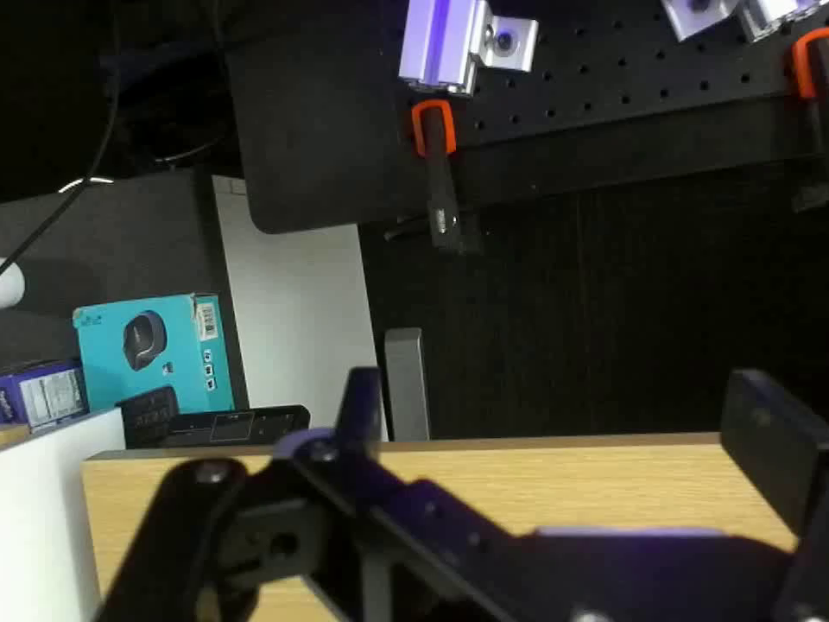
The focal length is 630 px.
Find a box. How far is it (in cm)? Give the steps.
Location: (152, 346)
Opposite edges: (83, 366), (225, 349)
Size in pixels = √((225 − 83)² + (366 − 349)²) = 143 px
True size ≈ 17.0 cm
Depth = focal length × true size ÷ size in pixels = 630 × 17.0 ÷ 143 = 74.9 cm
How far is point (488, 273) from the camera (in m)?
1.295
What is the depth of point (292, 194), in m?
0.528
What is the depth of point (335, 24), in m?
0.496
